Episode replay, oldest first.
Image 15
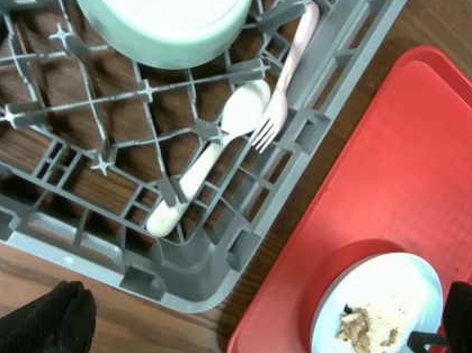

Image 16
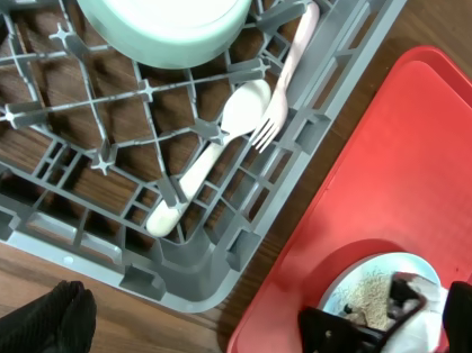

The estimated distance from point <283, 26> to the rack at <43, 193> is 244mm.
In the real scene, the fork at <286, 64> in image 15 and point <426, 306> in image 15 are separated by 335mm, point to point.
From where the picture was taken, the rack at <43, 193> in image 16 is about 297mm away.
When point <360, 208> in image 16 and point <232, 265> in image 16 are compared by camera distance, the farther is point <360, 208> in image 16.
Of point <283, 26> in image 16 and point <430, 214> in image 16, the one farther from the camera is point <430, 214> in image 16.
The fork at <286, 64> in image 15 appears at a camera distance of 303mm.
